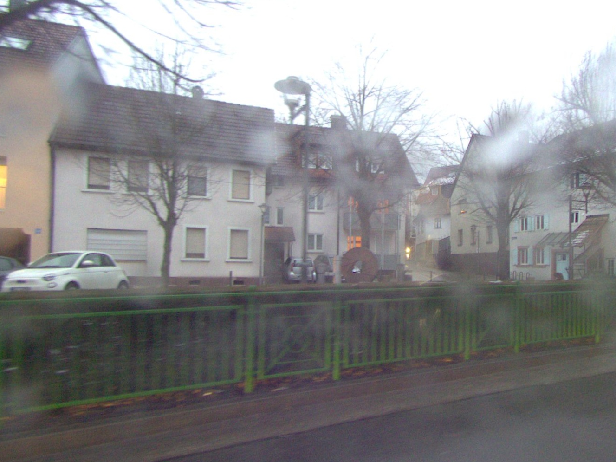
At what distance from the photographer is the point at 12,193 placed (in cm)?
2065

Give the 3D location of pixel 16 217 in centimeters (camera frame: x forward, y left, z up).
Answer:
(2062, 1218, 51)

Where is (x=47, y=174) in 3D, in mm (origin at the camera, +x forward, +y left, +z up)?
(21216, 11236, 2305)

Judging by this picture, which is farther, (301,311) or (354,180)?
(354,180)

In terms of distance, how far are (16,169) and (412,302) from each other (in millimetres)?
20517

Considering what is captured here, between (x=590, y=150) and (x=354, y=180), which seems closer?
(x=590, y=150)

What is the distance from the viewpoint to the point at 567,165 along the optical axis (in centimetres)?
1152

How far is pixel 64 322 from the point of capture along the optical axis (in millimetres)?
3984

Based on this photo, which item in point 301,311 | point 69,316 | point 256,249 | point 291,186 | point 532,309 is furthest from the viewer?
point 291,186

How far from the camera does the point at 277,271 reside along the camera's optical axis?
30.5 metres

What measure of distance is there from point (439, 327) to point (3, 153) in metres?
21.2

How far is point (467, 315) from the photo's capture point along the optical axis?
6030mm

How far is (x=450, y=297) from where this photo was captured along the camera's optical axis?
19.4 ft

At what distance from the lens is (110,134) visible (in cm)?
1400

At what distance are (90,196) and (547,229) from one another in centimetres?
2655

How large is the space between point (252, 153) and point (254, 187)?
1.66 meters

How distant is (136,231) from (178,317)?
62.7ft

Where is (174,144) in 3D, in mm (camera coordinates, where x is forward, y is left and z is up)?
(15296, 4215, 2651)

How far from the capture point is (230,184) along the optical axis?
23.8m

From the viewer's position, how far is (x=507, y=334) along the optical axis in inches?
250

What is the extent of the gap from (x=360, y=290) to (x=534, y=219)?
29.4m

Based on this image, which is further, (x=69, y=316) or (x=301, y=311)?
(x=301, y=311)

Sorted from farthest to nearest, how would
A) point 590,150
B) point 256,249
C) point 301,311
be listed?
point 256,249 > point 590,150 > point 301,311
